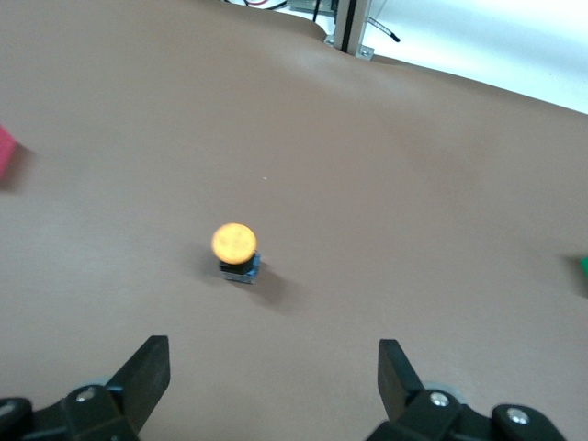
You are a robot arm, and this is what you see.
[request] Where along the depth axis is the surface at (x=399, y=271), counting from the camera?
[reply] 38.9 centimetres
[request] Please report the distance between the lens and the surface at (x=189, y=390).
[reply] 32.6 centimetres
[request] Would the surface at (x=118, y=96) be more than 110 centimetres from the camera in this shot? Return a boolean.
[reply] false
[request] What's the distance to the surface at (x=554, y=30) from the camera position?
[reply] 61.9 centimetres
